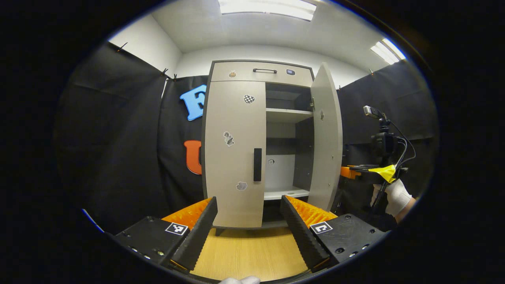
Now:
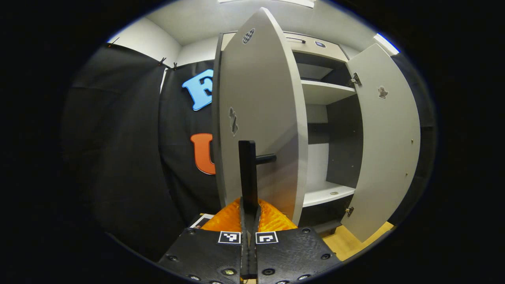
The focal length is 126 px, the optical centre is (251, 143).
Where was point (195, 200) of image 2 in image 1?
[183, 196]
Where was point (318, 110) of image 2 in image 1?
[288, 127]
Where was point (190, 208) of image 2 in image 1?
[178, 202]
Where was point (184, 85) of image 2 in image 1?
[181, 97]
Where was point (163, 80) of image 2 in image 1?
[163, 89]
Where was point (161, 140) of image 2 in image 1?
[159, 142]
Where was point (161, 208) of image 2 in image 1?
[154, 201]
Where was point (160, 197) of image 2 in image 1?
[154, 191]
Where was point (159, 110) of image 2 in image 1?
[159, 116]
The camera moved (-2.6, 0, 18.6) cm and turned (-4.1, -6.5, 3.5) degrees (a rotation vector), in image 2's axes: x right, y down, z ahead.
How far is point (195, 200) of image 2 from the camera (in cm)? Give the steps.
In image 1: (183, 196)
Lens distortion: too large to triangulate
Depth ≈ 73.1 cm
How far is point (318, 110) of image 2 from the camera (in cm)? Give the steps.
In image 1: (288, 127)
Lens distortion: too large to triangulate
Depth ≈ 53.2 cm
